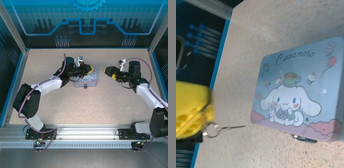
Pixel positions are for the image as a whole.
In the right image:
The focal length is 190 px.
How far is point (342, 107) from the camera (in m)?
0.217
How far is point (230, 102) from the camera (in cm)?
61.0
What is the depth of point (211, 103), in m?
0.165
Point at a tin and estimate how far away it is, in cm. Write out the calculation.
Location: (311, 98)
Edges: (306, 139), (318, 42)
Span in the image = √((318 − 306)² + (139 − 42)²) = 98 px
Physical span ≈ 13.0 cm
Depth = focal length × physical span / span in the image = 190 × 13.0 / 98 = 25.2 cm
